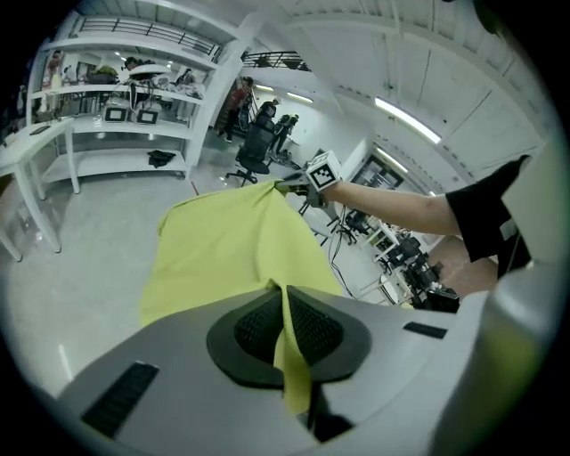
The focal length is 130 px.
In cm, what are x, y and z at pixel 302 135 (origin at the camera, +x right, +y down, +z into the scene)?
(71.6, -315.7, 423.4)

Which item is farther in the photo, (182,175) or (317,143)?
(317,143)

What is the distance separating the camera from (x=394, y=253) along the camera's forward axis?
110.26 inches

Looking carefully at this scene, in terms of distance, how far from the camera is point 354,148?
3464mm

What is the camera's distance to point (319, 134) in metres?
3.917

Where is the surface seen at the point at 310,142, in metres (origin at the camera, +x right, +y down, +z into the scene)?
(0.968, -2.809, 4.148)

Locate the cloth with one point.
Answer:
(226, 246)

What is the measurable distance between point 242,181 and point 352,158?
3601 mm

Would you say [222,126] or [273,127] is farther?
[222,126]

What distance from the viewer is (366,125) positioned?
3054 mm

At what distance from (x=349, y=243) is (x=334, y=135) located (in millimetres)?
3369

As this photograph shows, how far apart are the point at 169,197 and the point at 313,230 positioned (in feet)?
5.392

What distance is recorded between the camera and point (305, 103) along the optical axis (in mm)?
3824

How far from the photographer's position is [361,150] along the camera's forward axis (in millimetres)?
3742

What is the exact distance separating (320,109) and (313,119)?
0.438 metres

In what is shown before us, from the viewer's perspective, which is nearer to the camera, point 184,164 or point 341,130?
point 184,164

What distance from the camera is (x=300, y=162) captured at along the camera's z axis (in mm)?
4473

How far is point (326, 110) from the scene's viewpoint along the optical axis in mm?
3540
